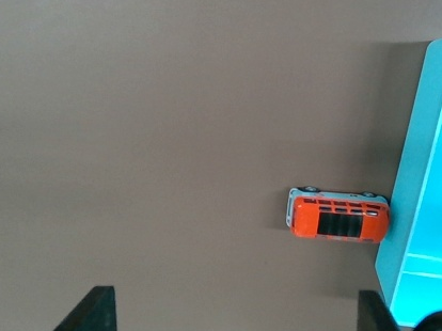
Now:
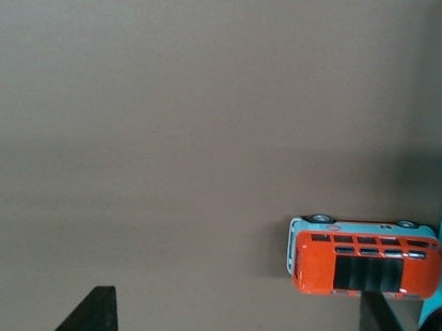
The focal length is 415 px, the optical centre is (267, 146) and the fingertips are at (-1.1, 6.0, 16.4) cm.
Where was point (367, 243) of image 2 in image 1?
[340, 205]
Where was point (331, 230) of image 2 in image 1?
[317, 196]
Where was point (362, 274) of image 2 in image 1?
[336, 225]
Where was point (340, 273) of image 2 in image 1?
[321, 224]
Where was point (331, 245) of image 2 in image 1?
[316, 205]
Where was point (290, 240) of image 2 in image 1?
[289, 203]
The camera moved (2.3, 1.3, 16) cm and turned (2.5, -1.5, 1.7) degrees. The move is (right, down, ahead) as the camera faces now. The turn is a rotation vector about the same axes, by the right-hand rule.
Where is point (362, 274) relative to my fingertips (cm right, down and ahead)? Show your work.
Same point in image 1: (336, 225)
Lens distortion: small
With the camera's turn undone = (336, 225) rotated by (-2.5, 1.5, -1.7) degrees = (351, 242)
Disparity in y = 242 - 274 = -32 px
Pixels from centre = 242 - 146 = 96 px
Depth = (focal length * move down - pixels from centre * move ahead) / disparity = (415 * 1.3 - 96 * 16) / (-32) = (539.5 - 1536) / (-32) = -996.5 / (-32) = 31.1 cm
Right of the camera = (x - centre x) * depth / focal length = (362 - 267) * 31.1 / 415 = 7.1 cm
Down from the camera = (y - centre y) * depth / focal length = (274 - 146) * 31.1 / 415 = 9.6 cm
Offset = (right, down, depth) - fingertips = (7.1, 9.6, 31.1) - (-1.1, 6.0, 16.4) = (8.2, 3.6, 14.7) cm
Would the fingertips close on that exact spot? no
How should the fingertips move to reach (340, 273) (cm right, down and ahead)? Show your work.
Same point in image 1: (321, 224)
Lens distortion: small
With the camera's turn undone = (321, 224) rotated by (-2.5, 1.5, -1.7) degrees = (335, 241)
Disparity in y = 241 - 273 = -32 px
Pixels from centre = 241 - 146 = 95 px
Depth = (focal length * move down - pixels from centre * move ahead) / disparity = (415 * 1.3 - 95 * 16) / (-32) = (539.5 - 1520) / (-32) = -980.5 / (-32) = 30.6 cm
Right of the camera = (x - centre x) * depth / focal length = (340 - 267) * 30.6 / 415 = 5.4 cm
Down from the camera = (y - centre y) * depth / focal length = (273 - 146) * 30.6 / 415 = 9.4 cm
Offset = (right, down, depth) - fingertips = (5.4, 9.4, 30.6) - (-1.1, 6.0, 16.4) = (6.5, 3.4, 14.2) cm
Would the fingertips close on that exact spot? no
